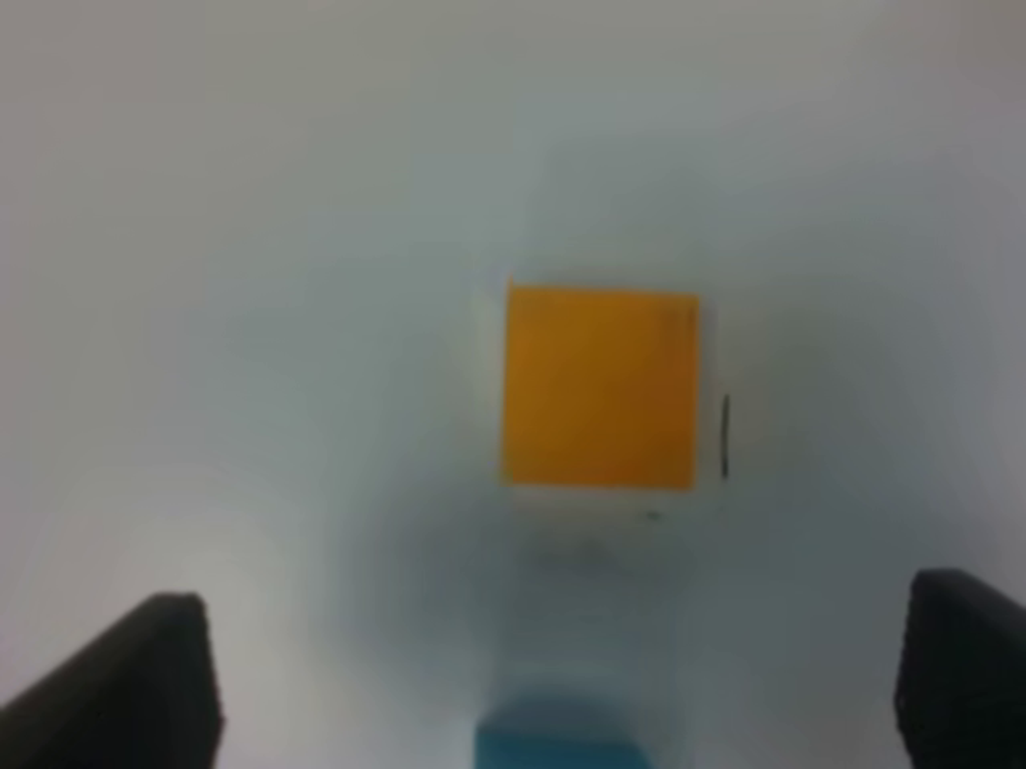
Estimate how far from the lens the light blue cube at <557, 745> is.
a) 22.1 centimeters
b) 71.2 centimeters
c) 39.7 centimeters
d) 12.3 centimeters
a) 22.1 centimeters
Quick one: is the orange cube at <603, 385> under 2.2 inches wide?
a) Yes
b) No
a) Yes
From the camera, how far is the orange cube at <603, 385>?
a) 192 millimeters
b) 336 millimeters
a) 192 millimeters
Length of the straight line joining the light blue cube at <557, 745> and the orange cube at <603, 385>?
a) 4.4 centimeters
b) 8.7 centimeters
b) 8.7 centimeters
